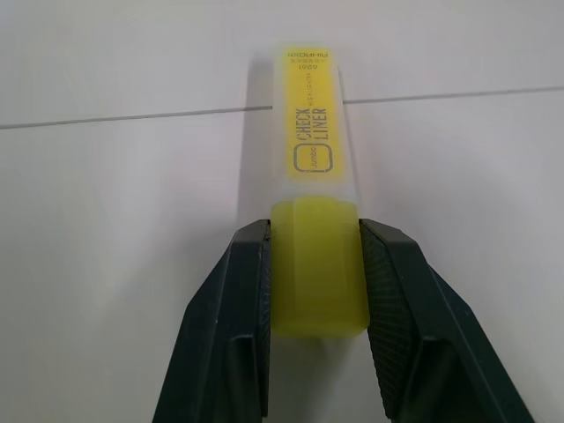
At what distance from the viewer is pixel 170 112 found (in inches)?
5.84

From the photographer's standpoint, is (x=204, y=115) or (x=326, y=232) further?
(x=204, y=115)

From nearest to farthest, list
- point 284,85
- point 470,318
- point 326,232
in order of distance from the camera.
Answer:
1. point 470,318
2. point 326,232
3. point 284,85

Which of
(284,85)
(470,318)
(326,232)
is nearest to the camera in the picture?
(470,318)

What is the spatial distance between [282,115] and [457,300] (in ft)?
0.248

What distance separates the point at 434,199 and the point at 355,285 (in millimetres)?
62

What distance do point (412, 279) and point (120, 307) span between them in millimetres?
83

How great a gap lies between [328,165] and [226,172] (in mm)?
45

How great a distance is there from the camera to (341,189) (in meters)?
0.097

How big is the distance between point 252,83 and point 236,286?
0.391ft

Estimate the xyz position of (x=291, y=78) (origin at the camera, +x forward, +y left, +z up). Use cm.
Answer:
(12.2, -0.5, 4.6)

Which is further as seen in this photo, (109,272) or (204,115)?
(204,115)

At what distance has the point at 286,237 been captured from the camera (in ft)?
0.289

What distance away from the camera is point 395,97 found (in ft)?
0.514

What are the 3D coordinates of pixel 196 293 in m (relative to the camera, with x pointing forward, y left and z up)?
(0.066, 0.015, -0.016)

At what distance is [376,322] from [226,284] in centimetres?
3.4

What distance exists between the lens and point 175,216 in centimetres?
12.0

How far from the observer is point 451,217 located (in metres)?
0.122

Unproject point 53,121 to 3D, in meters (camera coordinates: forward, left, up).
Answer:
(0.144, 0.094, 0.038)

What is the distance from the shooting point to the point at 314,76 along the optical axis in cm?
12.3

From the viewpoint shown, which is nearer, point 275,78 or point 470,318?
point 470,318

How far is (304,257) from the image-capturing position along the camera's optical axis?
0.085 metres

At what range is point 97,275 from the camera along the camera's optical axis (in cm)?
10.8
